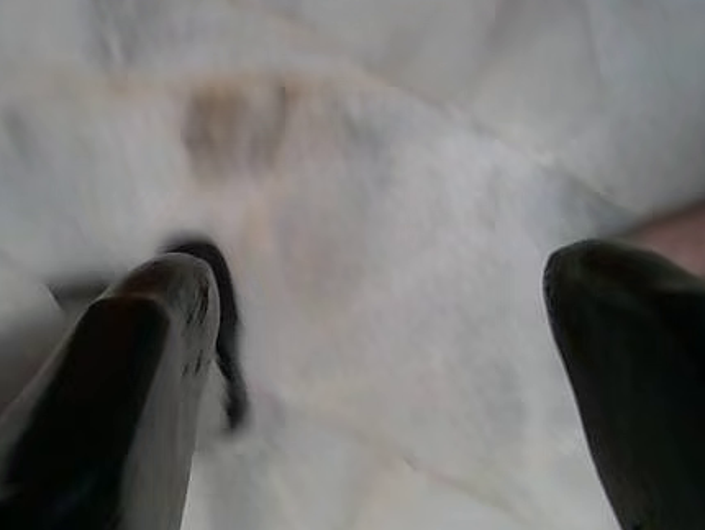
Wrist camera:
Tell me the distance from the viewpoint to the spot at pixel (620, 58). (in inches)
25.7 inches
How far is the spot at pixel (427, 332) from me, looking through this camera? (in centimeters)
65.0 centimeters
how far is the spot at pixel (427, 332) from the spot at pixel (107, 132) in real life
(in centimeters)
35.8 centimeters
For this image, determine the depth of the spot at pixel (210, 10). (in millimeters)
606 millimeters
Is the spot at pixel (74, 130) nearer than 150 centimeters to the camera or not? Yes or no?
Yes
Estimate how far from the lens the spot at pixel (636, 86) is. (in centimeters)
65.7 centimeters
